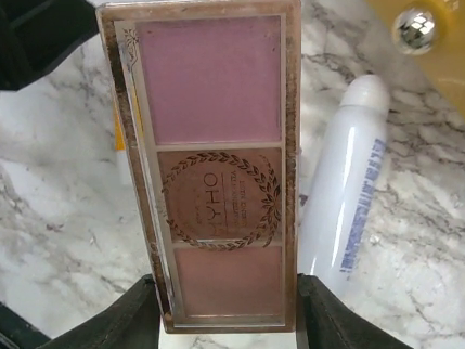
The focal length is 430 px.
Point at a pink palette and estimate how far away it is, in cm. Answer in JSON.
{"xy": [207, 67], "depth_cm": 10.0}
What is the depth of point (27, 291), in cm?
34.2
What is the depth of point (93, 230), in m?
0.337
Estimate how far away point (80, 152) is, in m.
0.336
